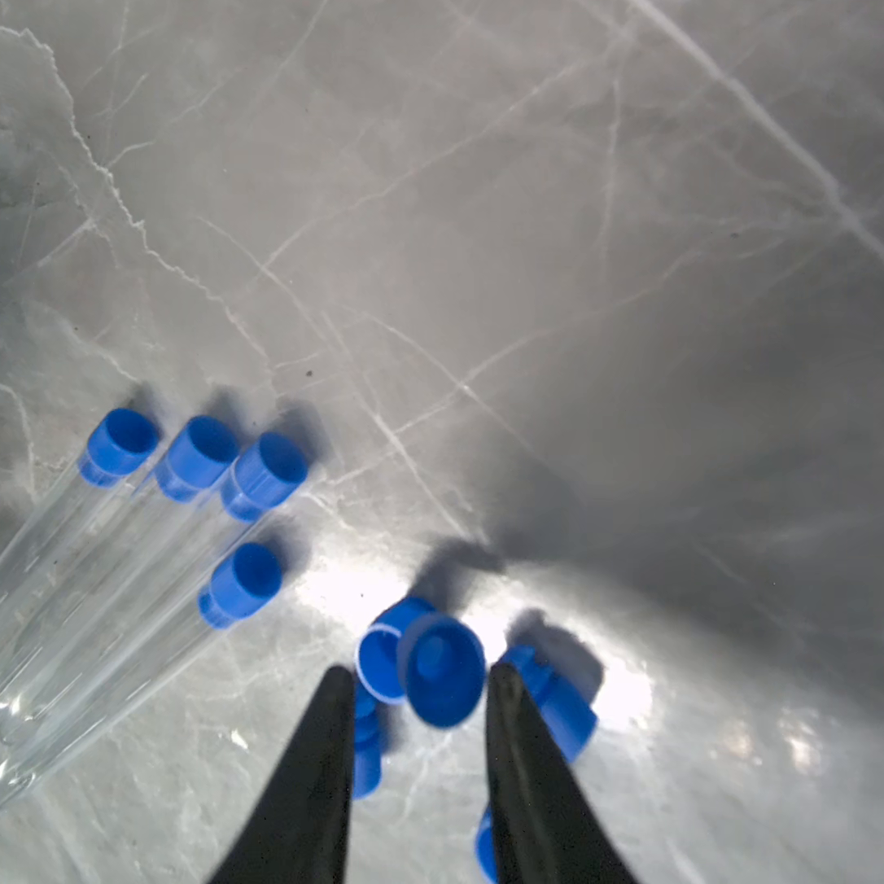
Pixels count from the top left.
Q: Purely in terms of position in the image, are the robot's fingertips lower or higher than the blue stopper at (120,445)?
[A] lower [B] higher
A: [A] lower
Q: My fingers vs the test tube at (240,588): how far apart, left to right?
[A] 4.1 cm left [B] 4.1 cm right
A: [A] 4.1 cm left
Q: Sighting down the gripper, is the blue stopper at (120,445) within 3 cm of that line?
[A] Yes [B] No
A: [B] No
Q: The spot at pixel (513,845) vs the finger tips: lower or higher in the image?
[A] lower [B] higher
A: [A] lower
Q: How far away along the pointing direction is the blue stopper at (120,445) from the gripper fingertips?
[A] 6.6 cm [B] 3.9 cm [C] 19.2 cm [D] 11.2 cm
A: [A] 6.6 cm
